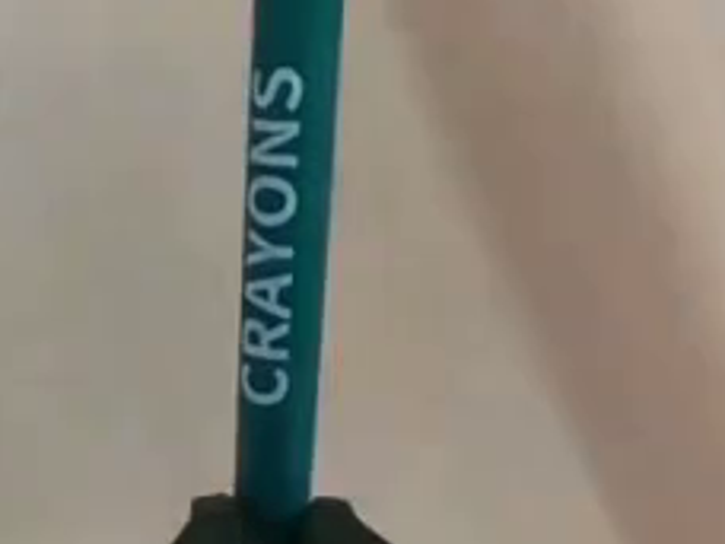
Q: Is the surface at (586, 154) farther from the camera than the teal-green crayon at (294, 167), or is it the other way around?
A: The surface at (586, 154).
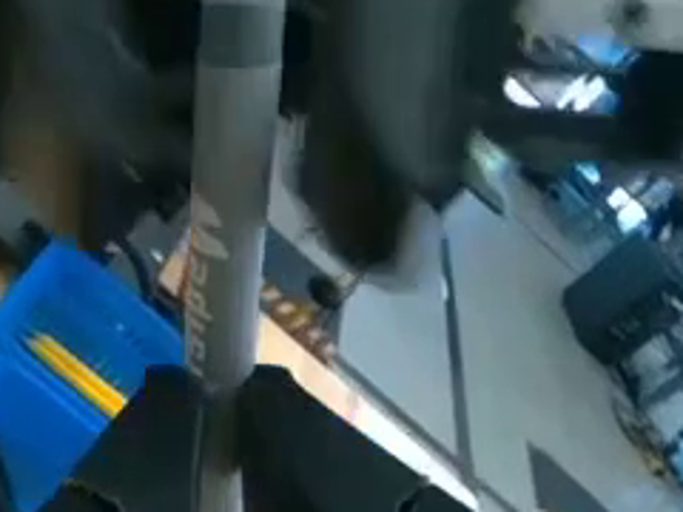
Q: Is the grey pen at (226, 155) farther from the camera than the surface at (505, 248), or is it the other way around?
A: The surface at (505, 248).
